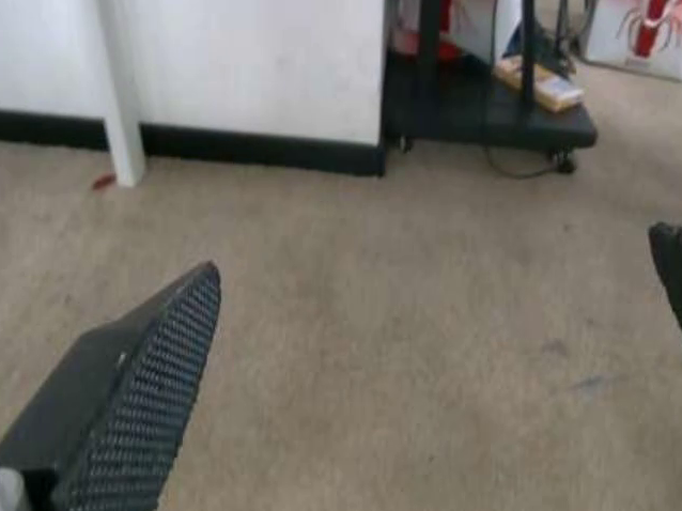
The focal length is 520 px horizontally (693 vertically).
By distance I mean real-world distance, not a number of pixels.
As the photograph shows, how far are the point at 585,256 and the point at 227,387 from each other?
577 mm

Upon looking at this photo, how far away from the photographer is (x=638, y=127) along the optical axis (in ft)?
3.77

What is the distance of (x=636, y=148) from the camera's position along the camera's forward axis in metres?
1.07

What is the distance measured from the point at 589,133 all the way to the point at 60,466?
1.03m

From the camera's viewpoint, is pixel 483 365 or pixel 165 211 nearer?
pixel 483 365

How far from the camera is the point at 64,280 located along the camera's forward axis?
2.528ft

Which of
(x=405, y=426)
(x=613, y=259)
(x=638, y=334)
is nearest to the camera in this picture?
(x=405, y=426)

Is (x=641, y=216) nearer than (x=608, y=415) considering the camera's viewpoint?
No

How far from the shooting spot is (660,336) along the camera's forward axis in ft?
2.32

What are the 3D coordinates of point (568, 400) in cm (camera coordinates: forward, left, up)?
(63.2, -28.5, -13.6)

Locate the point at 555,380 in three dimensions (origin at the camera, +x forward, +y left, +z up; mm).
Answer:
(652, -277, -121)

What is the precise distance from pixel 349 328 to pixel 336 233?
6.75 inches

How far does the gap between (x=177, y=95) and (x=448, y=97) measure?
20.09 inches

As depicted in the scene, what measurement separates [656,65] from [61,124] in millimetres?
1435

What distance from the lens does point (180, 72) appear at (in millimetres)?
921

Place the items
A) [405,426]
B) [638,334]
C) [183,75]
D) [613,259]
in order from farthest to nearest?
[183,75]
[613,259]
[638,334]
[405,426]

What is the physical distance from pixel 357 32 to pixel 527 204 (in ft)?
1.25

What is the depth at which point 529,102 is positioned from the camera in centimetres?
100.2

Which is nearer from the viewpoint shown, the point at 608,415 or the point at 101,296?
the point at 608,415

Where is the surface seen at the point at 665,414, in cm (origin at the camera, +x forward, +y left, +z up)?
(61.6, -40.4, -14.9)

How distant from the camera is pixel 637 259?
32.29 inches

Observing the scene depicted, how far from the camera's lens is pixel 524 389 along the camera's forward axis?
642mm

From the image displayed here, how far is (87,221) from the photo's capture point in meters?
0.86
